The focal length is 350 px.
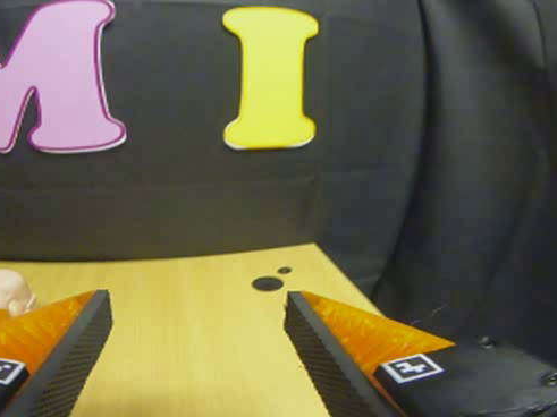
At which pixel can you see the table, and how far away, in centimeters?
(199, 392), 35.6 centimeters

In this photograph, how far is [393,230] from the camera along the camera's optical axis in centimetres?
81.2

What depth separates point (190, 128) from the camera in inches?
19.66

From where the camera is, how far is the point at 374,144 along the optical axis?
65.4 cm

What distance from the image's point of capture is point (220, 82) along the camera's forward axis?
47.9cm

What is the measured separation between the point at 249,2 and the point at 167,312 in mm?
561

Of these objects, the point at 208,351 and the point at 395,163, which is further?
the point at 395,163

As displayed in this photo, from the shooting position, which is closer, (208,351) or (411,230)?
(208,351)

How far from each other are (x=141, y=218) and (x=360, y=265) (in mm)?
544

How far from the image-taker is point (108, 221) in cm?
53.6

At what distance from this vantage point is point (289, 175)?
614 millimetres

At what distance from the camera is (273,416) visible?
32.8 cm

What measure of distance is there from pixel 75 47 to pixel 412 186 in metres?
0.740

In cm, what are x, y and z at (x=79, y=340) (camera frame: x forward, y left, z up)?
(9.5, 6.4, -5.4)

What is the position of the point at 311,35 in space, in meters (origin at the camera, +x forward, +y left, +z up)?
(0.492, -0.072, 0.312)

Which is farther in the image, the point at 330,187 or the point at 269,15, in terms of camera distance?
the point at 330,187

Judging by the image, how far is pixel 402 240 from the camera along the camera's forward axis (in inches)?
31.82

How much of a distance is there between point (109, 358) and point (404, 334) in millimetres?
425
